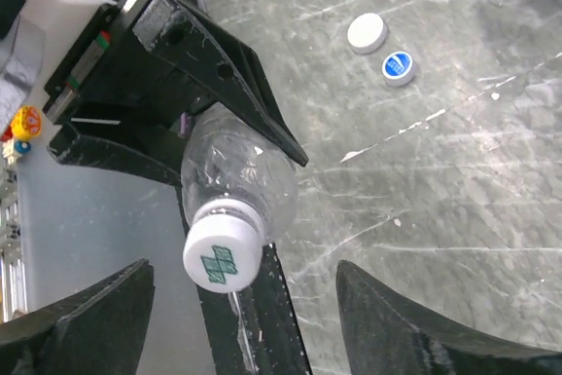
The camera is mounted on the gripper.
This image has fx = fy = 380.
Q1. If depth keying removed only the more distant of the bottle located at (x=238, y=178) and the white cap located at (x=368, y=29), would the white cap located at (x=368, y=29) disappear from the picture?
A. no
B. yes
A1. B

Q2. To slide the bottle located at (x=238, y=178) horizontally in the image until it touches the white cap located at (x=368, y=29), which way does the bottle located at (x=238, y=178) move, left or right?
A. left
B. right
A2. B

Q3. If I poke the right side of the white cap located at (x=368, y=29), as seen in the image, does it move closer to the bottle located at (x=238, y=178)?
A. yes
B. no
A3. A

